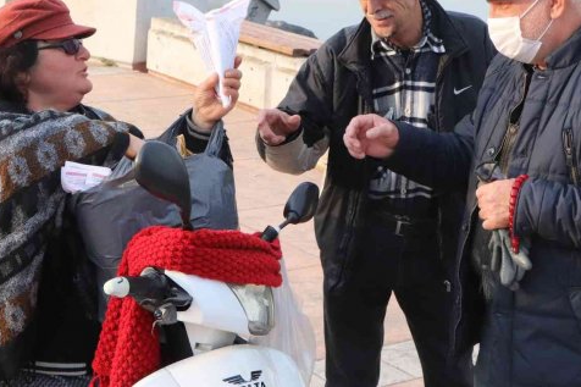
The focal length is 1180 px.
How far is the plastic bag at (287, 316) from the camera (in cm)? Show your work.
Opposite edges: (281, 260), (309, 386)
Physical span ≈ 33.4 cm
Span in the image = √((309 − 281)² + (386 − 260)²) = 129 px
Distance = focal length × physical span / span in the image = 1180 × 33.4 / 129 = 305.5 cm
